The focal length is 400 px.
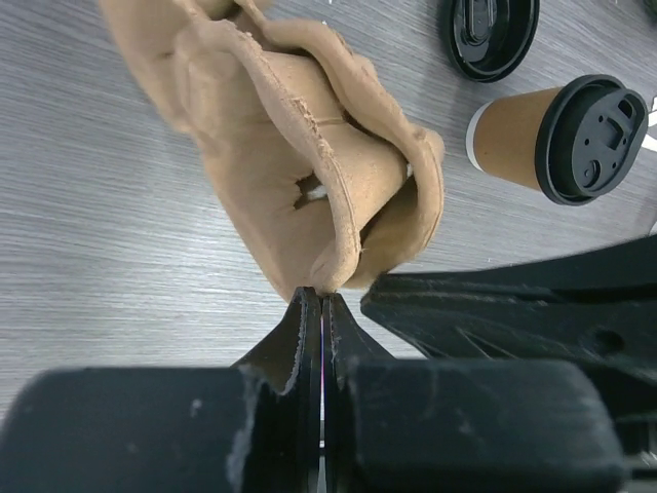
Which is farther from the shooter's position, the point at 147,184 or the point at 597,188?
the point at 597,188

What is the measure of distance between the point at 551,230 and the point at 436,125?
0.647ft

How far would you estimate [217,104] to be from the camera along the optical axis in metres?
0.165

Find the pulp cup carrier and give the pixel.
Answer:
(299,144)

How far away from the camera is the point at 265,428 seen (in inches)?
1.52

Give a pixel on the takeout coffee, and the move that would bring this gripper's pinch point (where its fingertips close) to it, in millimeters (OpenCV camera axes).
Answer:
(554, 139), offset (151, -90, 112)

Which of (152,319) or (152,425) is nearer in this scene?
(152,425)

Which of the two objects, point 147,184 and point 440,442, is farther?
point 147,184

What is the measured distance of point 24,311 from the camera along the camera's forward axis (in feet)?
0.803

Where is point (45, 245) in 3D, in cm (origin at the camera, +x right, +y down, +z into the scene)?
(-17.0, -0.2, 23.9)

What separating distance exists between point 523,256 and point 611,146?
16.6 cm

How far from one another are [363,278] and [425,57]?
0.741 feet

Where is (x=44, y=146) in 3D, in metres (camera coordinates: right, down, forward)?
(-0.161, -0.058, 0.225)

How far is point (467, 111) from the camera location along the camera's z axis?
33.9cm

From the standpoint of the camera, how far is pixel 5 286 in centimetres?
23.7

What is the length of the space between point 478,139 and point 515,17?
0.096 meters

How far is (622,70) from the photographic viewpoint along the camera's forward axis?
15.87 inches

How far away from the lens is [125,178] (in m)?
0.247

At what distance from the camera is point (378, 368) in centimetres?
3.4
